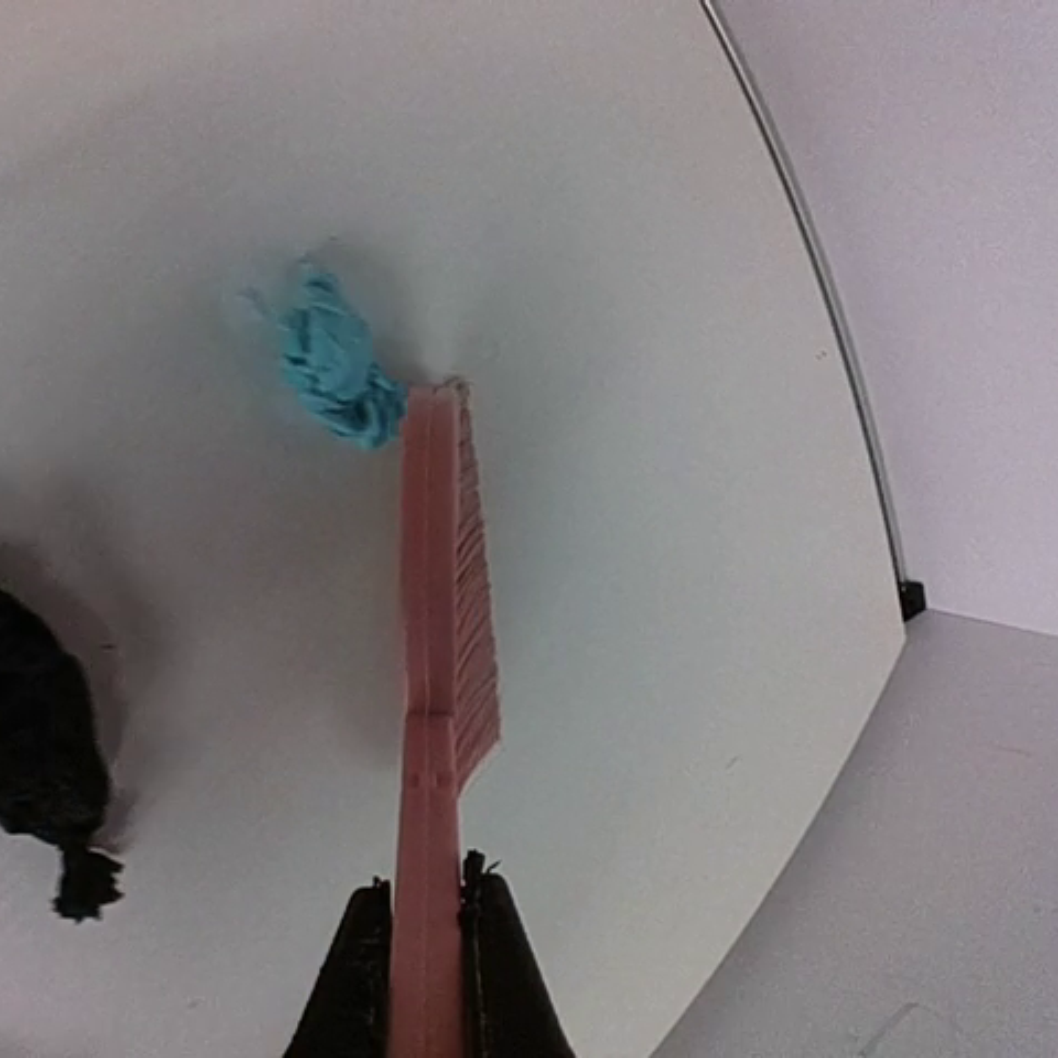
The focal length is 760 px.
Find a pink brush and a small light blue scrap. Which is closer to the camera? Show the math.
Pink brush: pixel (450, 649), depth ≈ 12.8 cm
Small light blue scrap: pixel (333, 373), depth ≈ 18.1 cm
Compare the depths: 12.8 < 18.1
Closer to the camera: pink brush
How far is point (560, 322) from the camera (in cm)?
23.9
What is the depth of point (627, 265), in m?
0.26
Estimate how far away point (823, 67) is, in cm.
28.9
